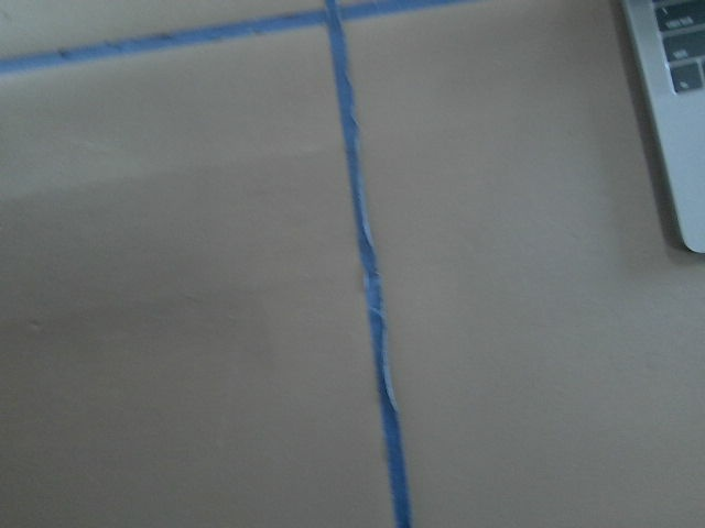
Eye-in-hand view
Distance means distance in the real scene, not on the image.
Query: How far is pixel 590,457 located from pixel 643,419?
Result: Around 38 millimeters.
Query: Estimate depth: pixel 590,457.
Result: Estimated at 299 millimeters.
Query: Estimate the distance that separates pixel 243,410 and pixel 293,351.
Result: Around 45 millimeters.
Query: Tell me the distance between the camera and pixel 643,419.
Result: 300 millimeters, roughly.
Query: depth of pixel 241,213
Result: Looks like 309 millimeters.
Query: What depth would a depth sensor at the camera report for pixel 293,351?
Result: Its depth is about 304 millimeters.
